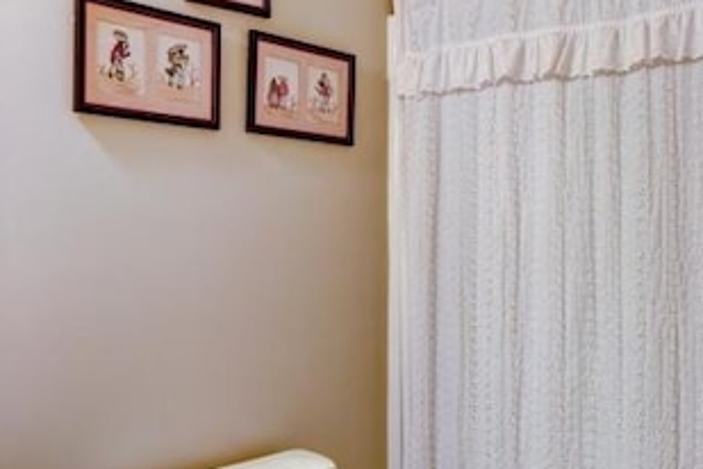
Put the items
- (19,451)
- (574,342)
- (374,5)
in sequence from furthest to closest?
1. (374,5)
2. (574,342)
3. (19,451)

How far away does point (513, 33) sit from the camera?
177 centimetres

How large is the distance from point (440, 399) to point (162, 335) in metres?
0.67

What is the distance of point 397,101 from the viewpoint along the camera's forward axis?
6.58ft

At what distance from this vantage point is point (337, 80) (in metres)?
1.93

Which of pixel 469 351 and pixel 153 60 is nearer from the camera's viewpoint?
pixel 153 60

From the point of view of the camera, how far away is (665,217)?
5.12 feet

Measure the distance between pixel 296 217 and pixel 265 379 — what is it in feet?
1.17

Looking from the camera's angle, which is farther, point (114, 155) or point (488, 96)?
point (488, 96)

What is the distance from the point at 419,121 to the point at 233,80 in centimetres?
47

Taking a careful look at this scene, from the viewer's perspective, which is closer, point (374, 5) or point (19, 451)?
point (19, 451)

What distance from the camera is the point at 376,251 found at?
79.9 inches

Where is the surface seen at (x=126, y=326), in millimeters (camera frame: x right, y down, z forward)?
(-403, 167, 1543)

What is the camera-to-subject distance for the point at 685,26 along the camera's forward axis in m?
1.52

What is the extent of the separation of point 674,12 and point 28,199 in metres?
1.21

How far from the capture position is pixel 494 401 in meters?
1.81

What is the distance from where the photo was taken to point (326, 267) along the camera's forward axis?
75.3 inches

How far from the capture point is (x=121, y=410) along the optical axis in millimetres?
1534

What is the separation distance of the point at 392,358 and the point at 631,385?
0.62 metres

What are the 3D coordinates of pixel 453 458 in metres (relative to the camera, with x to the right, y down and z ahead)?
(0.24, 0.52, 1.89)

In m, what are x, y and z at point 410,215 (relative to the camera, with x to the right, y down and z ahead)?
(0.14, -0.05, 1.97)

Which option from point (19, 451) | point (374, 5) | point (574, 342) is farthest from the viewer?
point (374, 5)

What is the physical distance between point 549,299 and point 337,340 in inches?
20.1
